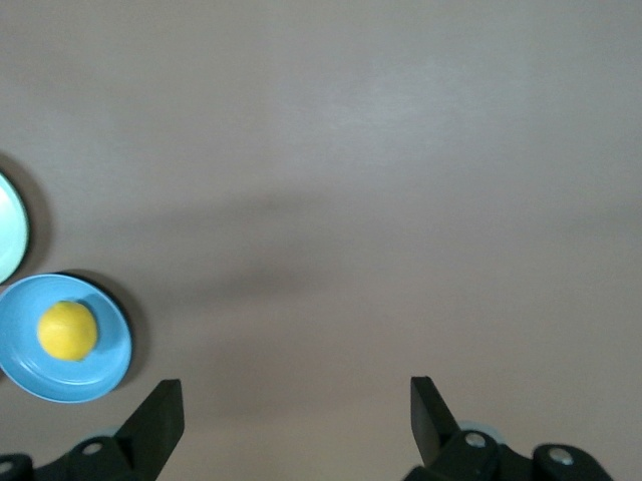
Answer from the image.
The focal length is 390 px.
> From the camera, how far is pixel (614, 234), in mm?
It's about 519mm away.
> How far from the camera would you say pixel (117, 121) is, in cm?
Depth: 50cm.
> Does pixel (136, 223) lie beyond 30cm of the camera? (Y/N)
Y
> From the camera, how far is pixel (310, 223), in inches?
Maybe 21in.
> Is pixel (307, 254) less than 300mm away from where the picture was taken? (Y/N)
N
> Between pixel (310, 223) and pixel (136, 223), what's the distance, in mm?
The distance is about 238mm.
